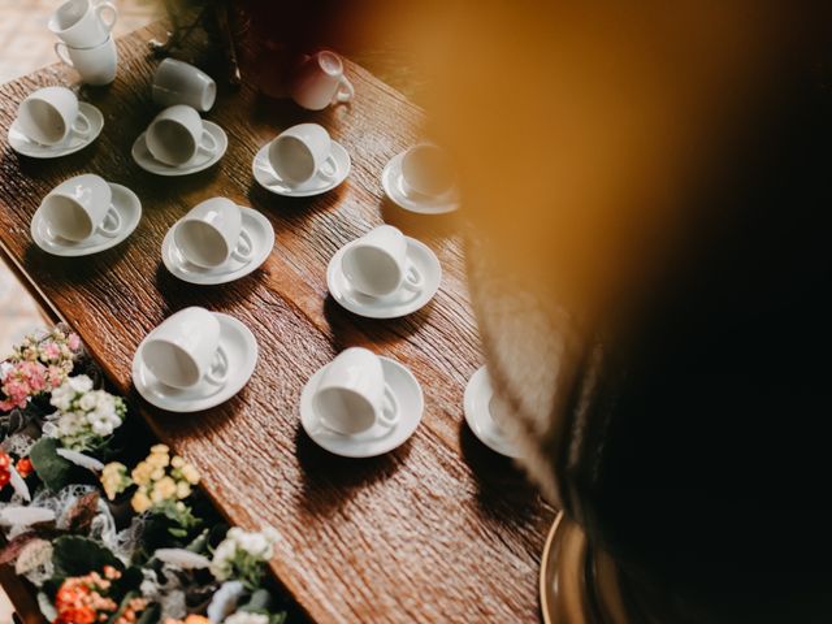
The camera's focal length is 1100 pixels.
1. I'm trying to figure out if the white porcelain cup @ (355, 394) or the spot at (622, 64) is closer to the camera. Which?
spot at (622, 64)
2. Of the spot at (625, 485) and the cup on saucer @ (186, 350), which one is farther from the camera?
cup on saucer @ (186, 350)
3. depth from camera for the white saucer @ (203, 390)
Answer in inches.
41.8
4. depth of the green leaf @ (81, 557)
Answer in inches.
38.3
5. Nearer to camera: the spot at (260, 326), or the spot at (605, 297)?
spot at (605, 297)
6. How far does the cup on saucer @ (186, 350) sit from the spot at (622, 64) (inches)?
26.2
